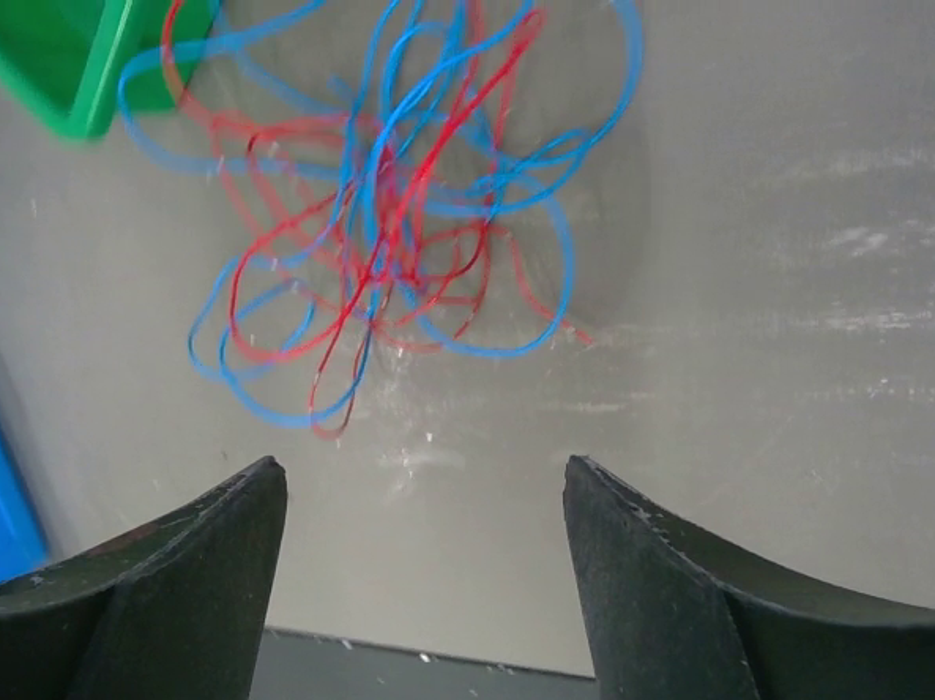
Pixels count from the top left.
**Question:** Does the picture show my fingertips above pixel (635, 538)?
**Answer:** Yes.

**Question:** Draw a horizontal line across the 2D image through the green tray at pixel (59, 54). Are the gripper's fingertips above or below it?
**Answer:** Below.

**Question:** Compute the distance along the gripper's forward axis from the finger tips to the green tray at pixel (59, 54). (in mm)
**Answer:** 226mm.

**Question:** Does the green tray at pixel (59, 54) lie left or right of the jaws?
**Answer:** Left.

